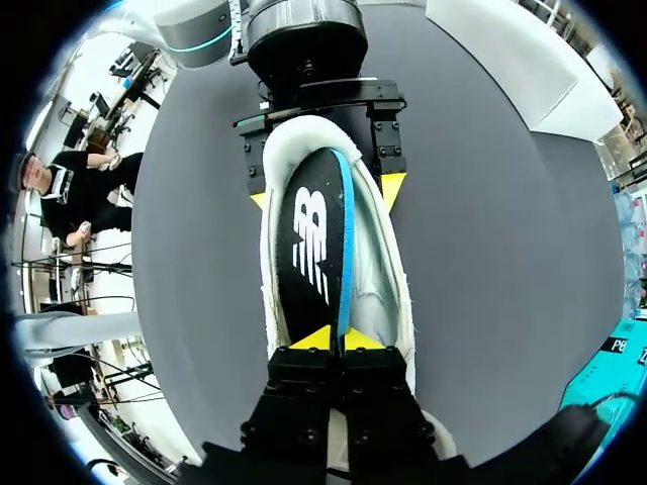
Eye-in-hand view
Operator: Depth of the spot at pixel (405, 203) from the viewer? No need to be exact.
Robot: approx. 19 centimetres
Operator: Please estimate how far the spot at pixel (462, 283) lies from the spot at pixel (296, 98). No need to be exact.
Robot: approx. 22 centimetres
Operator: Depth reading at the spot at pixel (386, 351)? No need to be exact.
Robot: approx. 8 centimetres
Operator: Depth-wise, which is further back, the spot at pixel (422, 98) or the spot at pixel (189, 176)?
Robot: the spot at pixel (189, 176)
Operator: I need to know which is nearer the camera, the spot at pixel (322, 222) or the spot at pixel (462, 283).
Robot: the spot at pixel (322, 222)
